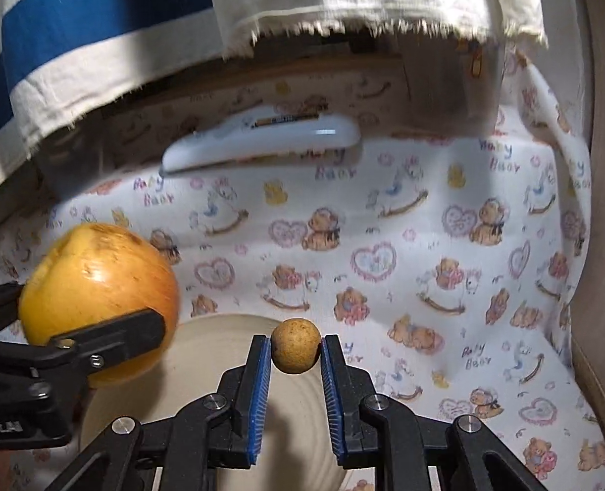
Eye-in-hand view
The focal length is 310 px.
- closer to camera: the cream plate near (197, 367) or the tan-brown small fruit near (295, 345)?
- The tan-brown small fruit
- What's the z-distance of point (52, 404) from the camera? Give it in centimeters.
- 5.2 centimeters
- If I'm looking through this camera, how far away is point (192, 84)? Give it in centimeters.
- 29.8 centimeters
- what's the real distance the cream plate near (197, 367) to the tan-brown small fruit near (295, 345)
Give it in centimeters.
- 14.1 centimeters
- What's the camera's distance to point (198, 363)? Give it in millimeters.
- 216 millimeters
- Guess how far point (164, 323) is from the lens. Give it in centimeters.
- 12.0 centimeters
